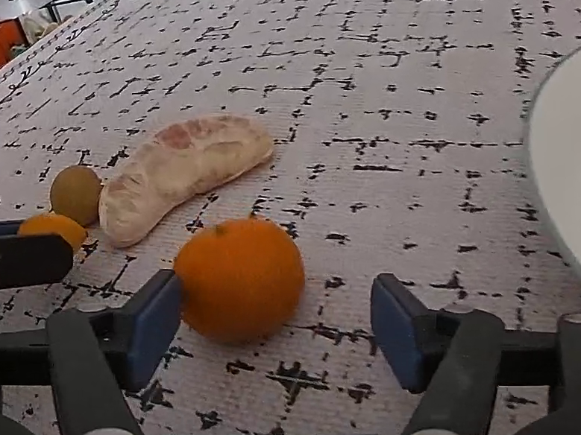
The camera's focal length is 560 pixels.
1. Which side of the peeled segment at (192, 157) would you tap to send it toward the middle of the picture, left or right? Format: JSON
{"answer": "left"}
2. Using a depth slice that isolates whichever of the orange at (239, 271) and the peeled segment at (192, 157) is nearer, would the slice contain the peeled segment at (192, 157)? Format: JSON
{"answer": "no"}
